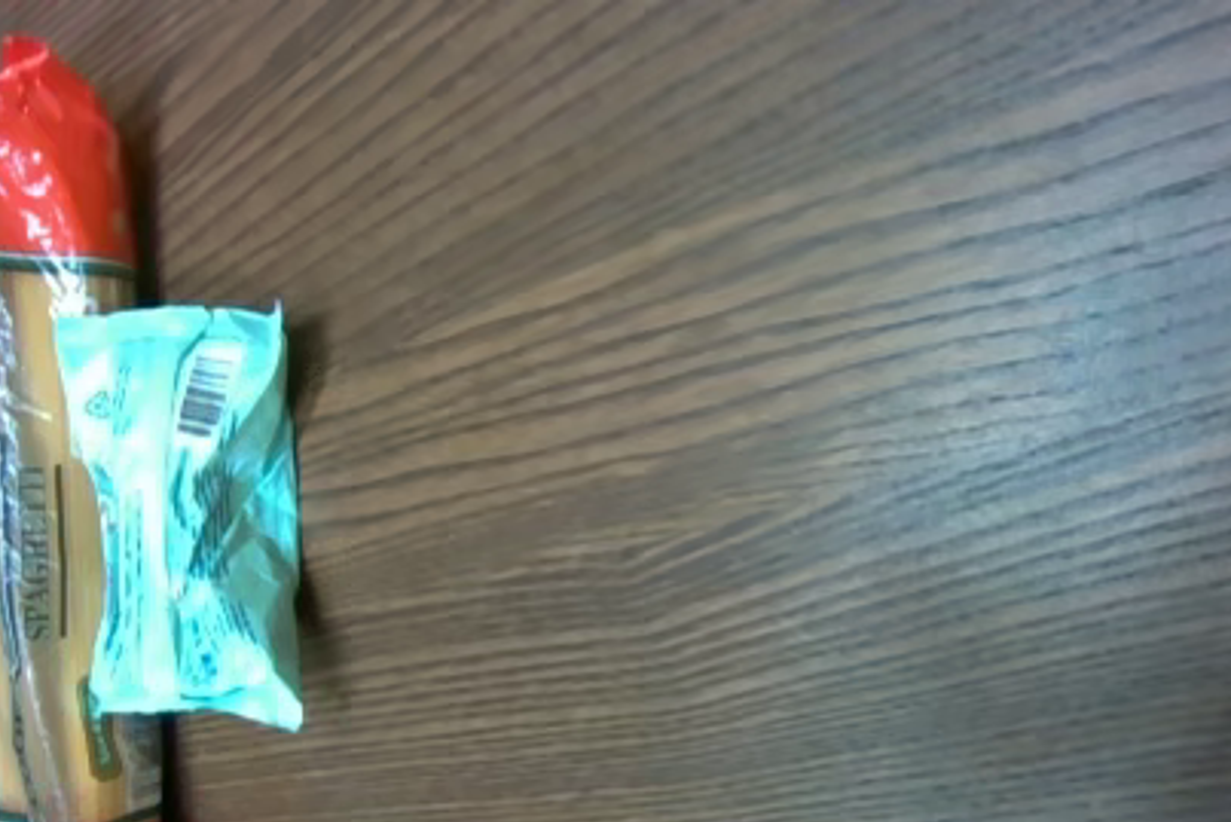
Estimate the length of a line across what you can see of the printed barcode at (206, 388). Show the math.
Real span ≈ 2.7 cm
Opposite edges: (192, 435), (219, 348)
Span in the image = √((219 - 192)² + (435 - 348)²) = 91 px
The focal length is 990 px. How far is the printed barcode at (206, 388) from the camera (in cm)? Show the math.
Distance from the camera = focal length × real span / span in the image = 990 × 2.7 / 91 = 29.4 cm
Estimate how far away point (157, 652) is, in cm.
28.5
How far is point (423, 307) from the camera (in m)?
0.280
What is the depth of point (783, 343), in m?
0.232
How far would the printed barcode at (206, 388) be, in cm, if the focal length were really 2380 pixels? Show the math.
Distance from the camera = focal length × real span / span in the image = 2380 × 2.7 / 91 = 70.6 cm
